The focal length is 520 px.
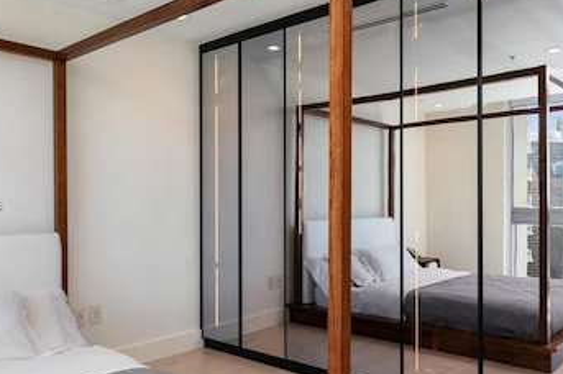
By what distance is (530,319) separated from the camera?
8.14ft

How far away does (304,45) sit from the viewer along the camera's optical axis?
3473 millimetres

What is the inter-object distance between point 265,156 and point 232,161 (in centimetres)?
32

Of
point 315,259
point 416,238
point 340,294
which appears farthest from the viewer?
point 315,259

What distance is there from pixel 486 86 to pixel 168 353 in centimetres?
287

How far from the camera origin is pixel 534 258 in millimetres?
2438

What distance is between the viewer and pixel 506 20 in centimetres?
253

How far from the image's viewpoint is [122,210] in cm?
368

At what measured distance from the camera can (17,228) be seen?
10.2ft

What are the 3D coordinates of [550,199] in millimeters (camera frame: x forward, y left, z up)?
(2376, -1270, -59)

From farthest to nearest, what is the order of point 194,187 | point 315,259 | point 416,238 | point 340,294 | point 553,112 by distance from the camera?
point 194,187 > point 315,259 > point 416,238 > point 553,112 > point 340,294

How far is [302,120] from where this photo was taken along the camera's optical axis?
3526mm

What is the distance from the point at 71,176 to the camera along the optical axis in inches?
135

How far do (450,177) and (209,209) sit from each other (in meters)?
1.96

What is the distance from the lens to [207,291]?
408cm

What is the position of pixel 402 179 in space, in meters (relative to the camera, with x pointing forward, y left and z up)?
(2.95, -0.70, 0.04)

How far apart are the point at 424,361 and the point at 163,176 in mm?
2257

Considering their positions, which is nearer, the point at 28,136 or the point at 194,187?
the point at 28,136

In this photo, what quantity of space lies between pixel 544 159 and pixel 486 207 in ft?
1.23

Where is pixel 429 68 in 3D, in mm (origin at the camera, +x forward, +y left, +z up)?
(2821, -810, 645)

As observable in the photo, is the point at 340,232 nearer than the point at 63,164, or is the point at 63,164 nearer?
the point at 340,232

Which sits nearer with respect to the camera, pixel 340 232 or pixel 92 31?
pixel 340 232

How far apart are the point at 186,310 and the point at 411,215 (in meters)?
2.02
